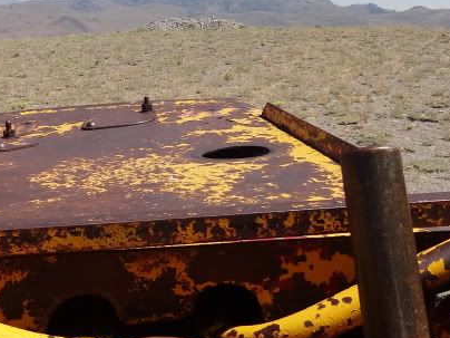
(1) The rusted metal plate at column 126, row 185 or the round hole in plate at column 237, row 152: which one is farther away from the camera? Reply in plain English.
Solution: The round hole in plate is deeper.
